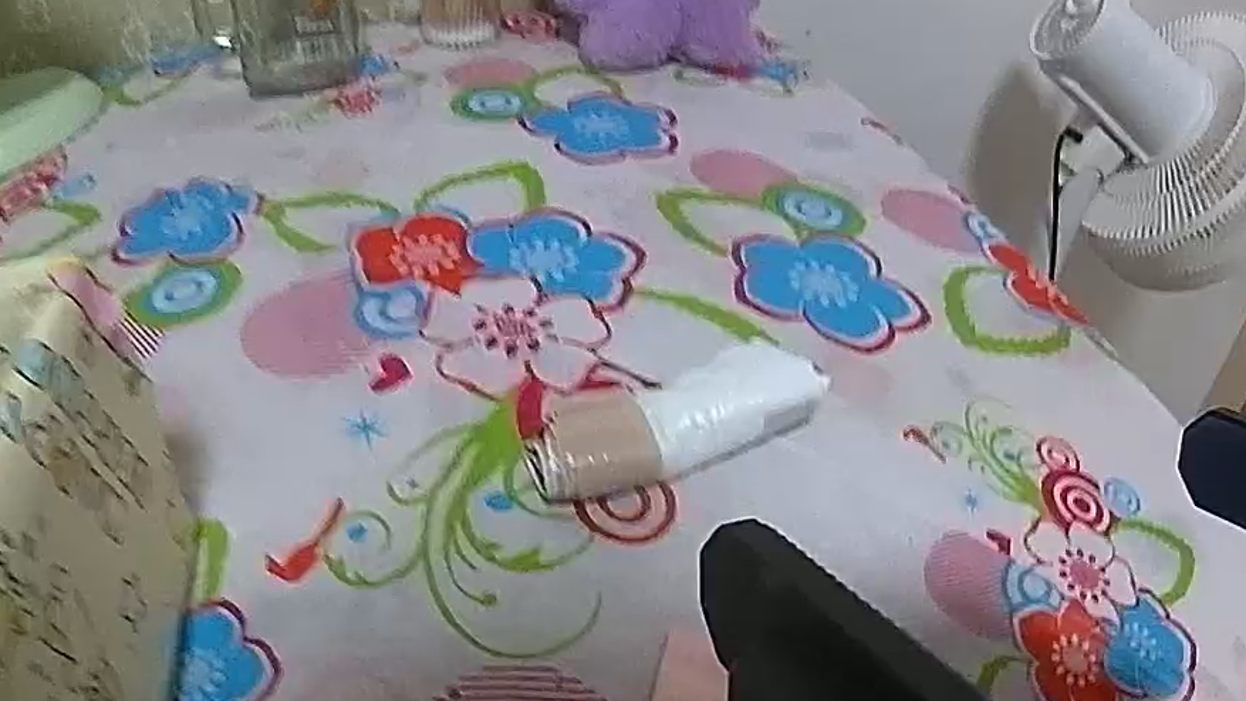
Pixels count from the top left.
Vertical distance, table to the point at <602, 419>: 17 mm
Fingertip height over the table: 71 mm
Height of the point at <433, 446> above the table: 0 mm
